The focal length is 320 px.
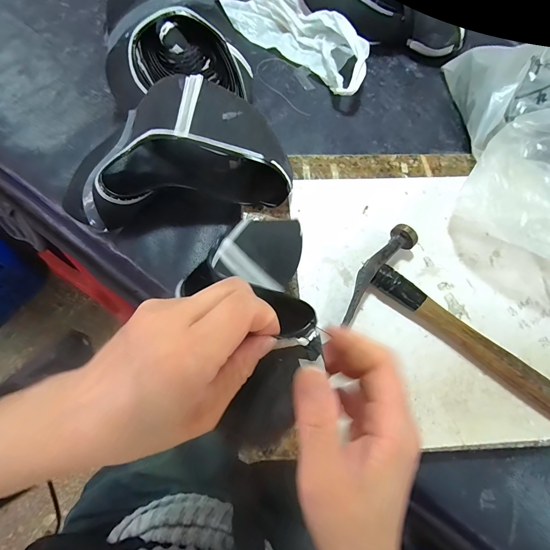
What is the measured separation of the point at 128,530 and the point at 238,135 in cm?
42.3

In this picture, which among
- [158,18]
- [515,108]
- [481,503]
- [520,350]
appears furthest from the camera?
[515,108]

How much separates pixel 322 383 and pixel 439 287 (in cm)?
23.9

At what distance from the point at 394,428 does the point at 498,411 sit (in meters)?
0.202

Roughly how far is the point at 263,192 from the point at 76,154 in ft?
0.831

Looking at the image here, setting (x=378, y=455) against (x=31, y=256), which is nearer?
(x=378, y=455)

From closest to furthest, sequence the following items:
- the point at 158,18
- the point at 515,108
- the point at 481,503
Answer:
the point at 481,503 → the point at 158,18 → the point at 515,108

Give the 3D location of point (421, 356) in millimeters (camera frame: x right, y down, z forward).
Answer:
(139, 77, 310)

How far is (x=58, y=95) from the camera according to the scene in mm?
438

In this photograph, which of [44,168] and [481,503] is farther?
[44,168]

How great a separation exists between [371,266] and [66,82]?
0.497 m

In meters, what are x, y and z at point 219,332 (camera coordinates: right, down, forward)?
(-0.026, 0.026, 0.145)

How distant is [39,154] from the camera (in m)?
0.398

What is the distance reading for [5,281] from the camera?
3.012 ft

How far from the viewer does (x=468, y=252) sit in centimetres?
36.1

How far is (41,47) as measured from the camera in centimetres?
47.8

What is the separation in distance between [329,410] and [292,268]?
0.143 m

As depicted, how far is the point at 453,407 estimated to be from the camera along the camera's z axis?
0.297 m

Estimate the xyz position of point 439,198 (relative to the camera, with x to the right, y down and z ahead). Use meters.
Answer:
(0.194, -0.091, 0.386)

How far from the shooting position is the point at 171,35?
1.202ft

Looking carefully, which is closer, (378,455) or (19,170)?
(378,455)

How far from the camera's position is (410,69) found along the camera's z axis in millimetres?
500

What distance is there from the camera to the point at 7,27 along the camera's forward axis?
0.494m
